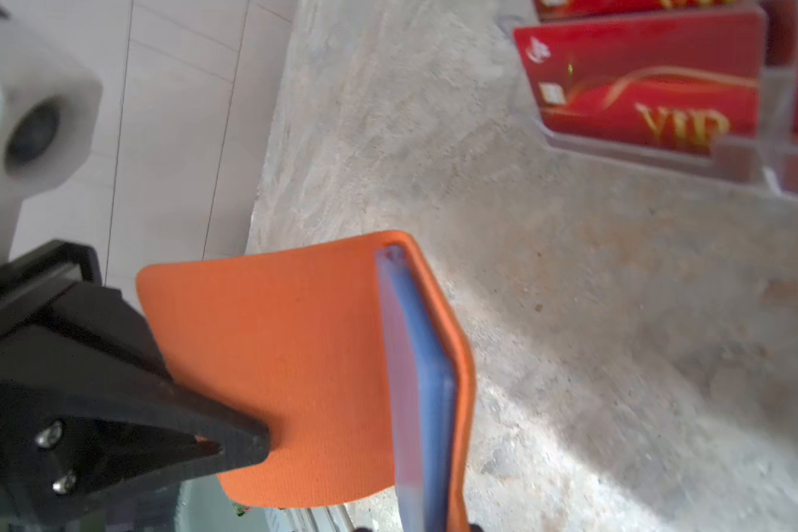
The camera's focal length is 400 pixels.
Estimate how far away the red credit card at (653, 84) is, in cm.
14.4
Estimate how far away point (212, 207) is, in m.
0.62
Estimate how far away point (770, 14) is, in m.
0.10
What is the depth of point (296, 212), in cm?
45.8
